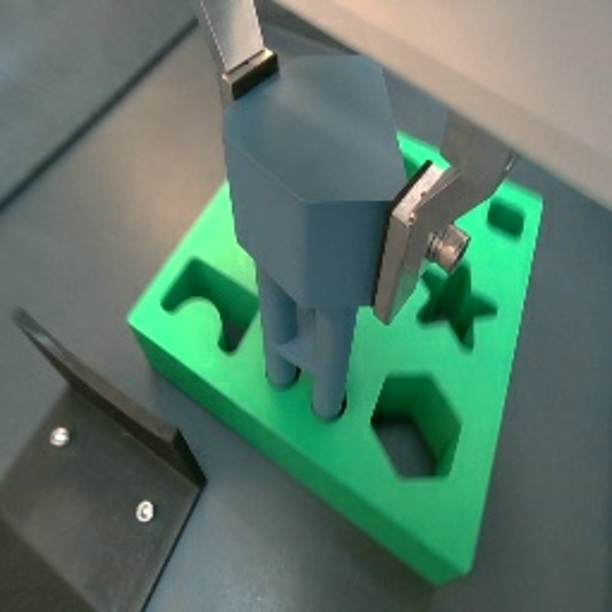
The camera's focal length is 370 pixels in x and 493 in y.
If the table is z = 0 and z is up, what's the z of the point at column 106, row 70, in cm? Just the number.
1.8
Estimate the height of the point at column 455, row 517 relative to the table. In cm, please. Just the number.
4.9
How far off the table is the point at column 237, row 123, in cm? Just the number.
17.0
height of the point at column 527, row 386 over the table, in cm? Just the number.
0.0
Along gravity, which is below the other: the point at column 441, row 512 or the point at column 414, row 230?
point at column 441, row 512
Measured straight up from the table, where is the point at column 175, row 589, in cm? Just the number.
0.0
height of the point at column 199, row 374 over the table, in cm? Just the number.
5.0
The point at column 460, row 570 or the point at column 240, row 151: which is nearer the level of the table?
point at column 460, row 570
